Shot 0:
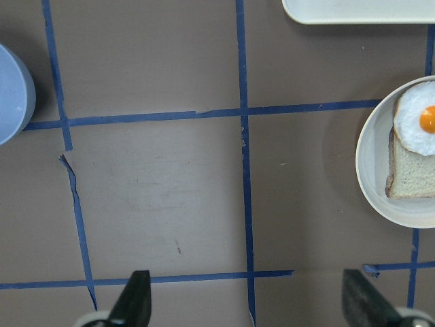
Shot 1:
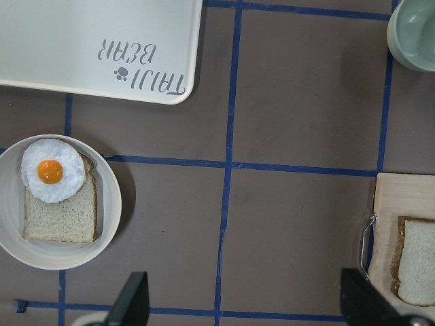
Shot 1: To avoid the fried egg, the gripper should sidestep right.
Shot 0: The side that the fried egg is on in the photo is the right.
